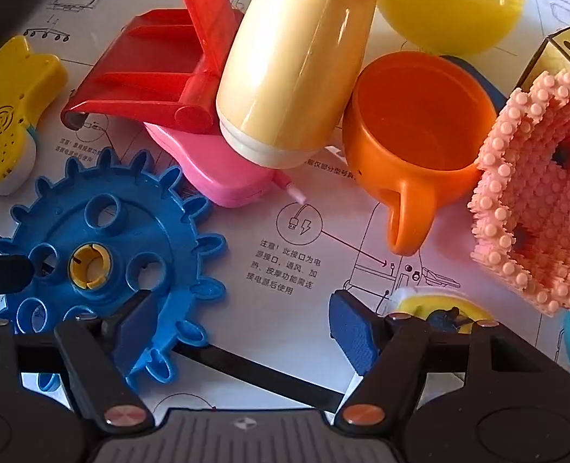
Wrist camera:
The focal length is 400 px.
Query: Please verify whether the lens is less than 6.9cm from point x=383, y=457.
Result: yep
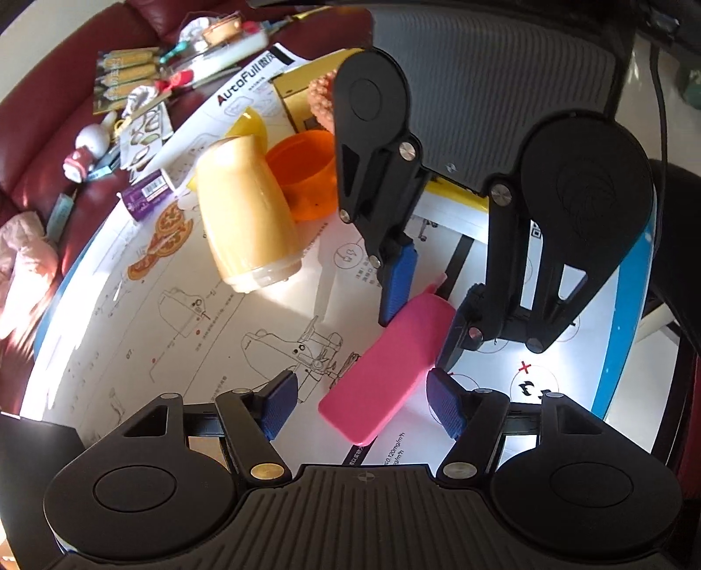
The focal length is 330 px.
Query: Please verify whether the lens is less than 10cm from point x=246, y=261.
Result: nope
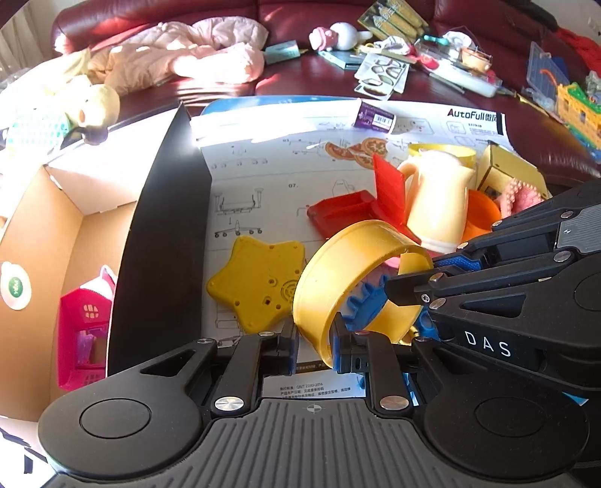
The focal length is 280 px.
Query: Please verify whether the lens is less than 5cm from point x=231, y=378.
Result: nope
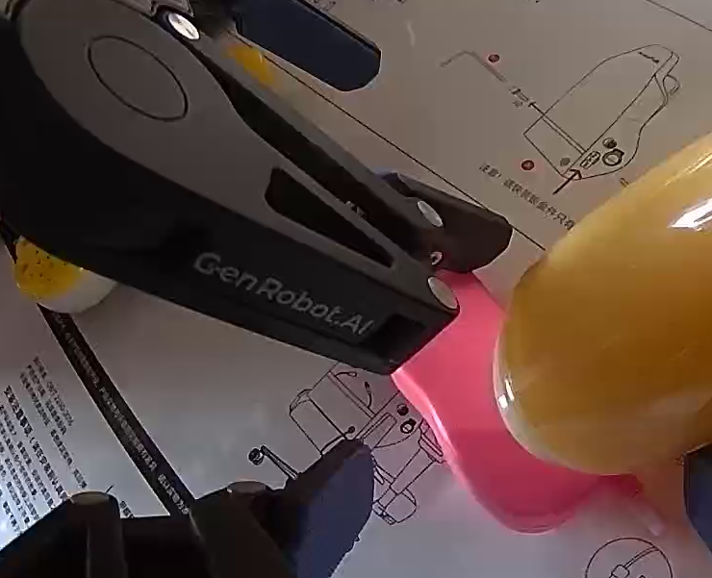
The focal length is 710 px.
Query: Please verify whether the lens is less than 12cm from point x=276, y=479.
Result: nope
